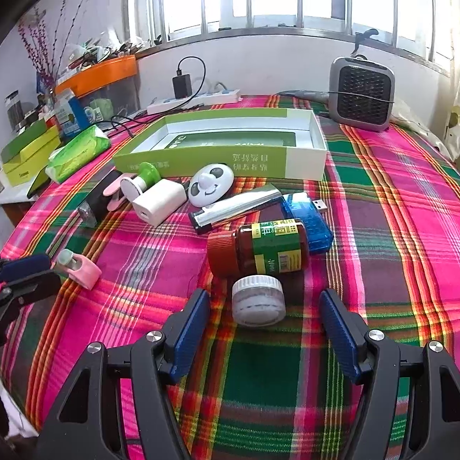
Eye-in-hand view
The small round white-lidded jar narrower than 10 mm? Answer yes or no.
no
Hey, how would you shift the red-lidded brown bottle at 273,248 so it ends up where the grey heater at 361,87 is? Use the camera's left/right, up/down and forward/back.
160 mm to the right, 257 mm up, 157 mm forward
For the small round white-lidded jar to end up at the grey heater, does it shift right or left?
right
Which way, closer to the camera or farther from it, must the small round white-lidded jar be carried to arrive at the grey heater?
farther
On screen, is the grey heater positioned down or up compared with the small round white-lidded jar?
up
